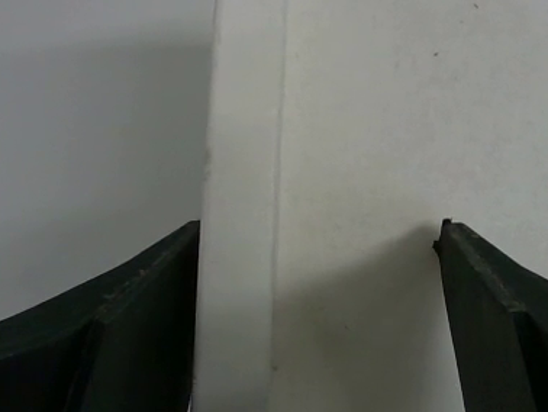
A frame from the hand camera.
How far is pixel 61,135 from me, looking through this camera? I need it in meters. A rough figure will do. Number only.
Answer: 0.40
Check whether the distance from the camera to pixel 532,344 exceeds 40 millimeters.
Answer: yes
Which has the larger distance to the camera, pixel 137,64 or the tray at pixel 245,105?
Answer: pixel 137,64
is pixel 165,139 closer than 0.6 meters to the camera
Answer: yes
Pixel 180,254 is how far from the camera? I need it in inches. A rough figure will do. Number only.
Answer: 5
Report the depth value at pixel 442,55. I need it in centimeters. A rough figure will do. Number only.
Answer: 16
